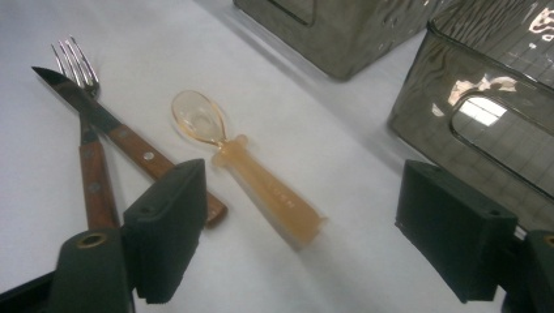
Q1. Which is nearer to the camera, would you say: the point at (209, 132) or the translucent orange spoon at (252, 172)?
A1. translucent orange spoon at (252, 172)

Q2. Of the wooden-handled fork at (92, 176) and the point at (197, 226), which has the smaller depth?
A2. point at (197, 226)

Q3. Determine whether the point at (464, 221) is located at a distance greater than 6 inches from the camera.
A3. no

